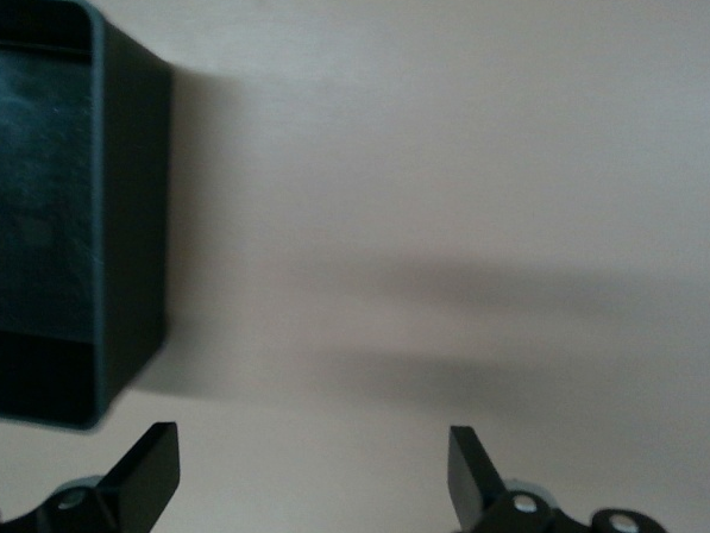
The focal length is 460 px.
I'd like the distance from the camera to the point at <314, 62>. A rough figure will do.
about 32 centimetres
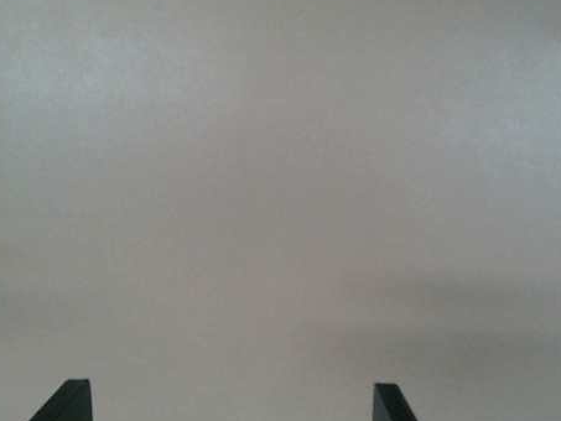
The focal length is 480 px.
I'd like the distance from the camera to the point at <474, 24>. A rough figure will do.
about 55 centimetres
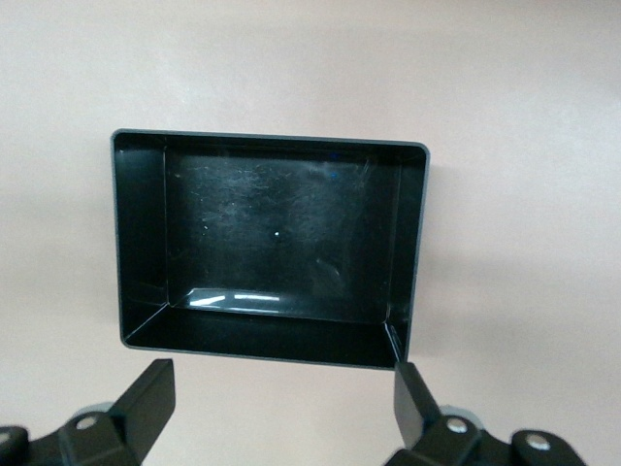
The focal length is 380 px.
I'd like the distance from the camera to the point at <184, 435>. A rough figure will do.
about 55 centimetres
